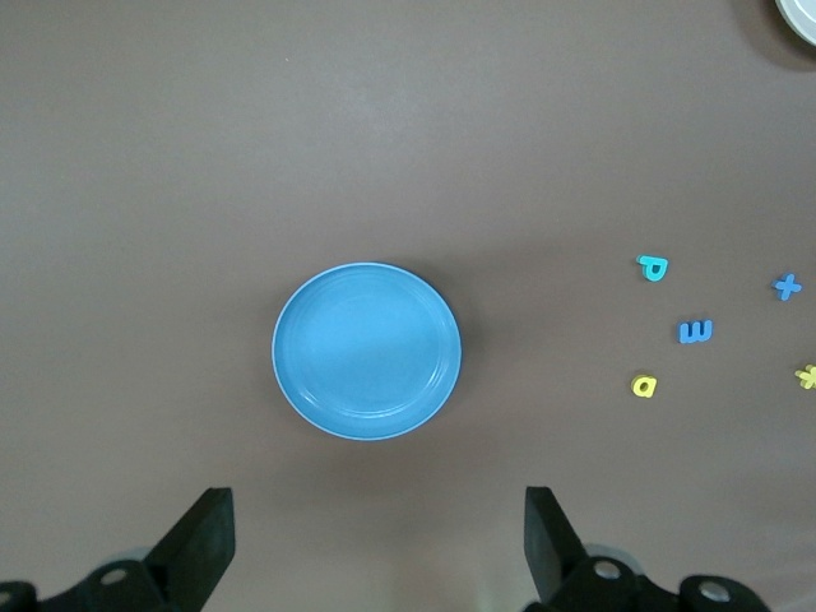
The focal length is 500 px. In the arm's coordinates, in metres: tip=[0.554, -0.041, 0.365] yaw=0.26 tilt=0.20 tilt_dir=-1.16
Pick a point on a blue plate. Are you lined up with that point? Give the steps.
Blue plate: at (369, 351)
Where the gripper would land: (390, 273)
Offset right in the image ~ -0.026 m
Offset up in the image ~ -0.087 m
Image right, in the arm's axes = (cos(yaw), sin(yaw)) = (cos(0.26), sin(0.26)) = (0.966, 0.257)
Image up, in the arm's axes = (-sin(yaw), cos(yaw)) = (-0.257, 0.966)
Move = offset right * image right + offset up * image up = -0.026 * (0.966, 0.257) + (-0.087) * (-0.257, 0.966) = (-0.003, -0.091) m
New position = tip + move = (0.554, -0.041) + (-0.003, -0.091) = (0.551, -0.132) m
Distance to move = sqrt((-0.003)**2 + (-0.091)**2) = 0.091 m
Lined up (within 0.02 m)? 0.091 >= 0.02, so no
